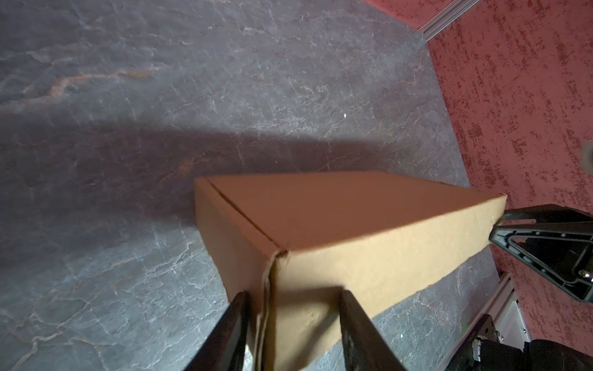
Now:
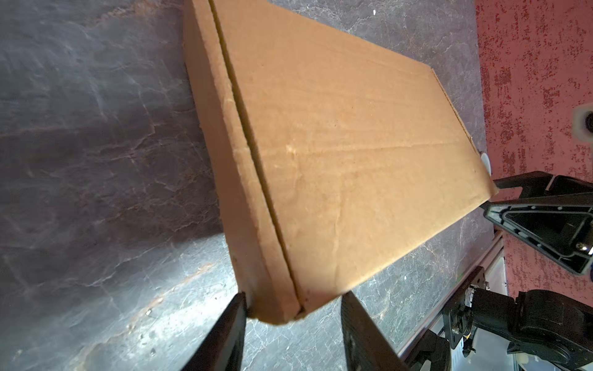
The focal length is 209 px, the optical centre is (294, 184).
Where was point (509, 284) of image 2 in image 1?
[530, 330]
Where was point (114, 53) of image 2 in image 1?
[165, 202]
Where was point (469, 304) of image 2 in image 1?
[477, 358]
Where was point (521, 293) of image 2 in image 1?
[526, 343]
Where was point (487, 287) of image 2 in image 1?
[500, 336]
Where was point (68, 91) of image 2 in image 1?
[139, 234]
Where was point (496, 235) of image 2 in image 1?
[502, 278]
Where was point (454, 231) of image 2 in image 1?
[450, 281]
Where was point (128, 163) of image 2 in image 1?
[172, 274]
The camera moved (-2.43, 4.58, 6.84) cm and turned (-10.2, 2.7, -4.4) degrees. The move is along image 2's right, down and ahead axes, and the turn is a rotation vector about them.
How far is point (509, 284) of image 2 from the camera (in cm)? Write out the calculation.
Same point in image 1: (530, 330)
Lens distortion: small, but non-square pixels can throw off triangulation
Depth ≈ 60.2 cm
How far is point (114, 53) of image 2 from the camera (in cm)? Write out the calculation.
Same point in image 1: (165, 202)
Lens distortion: small, but non-square pixels can throw off triangulation
Depth ≈ 12.7 cm
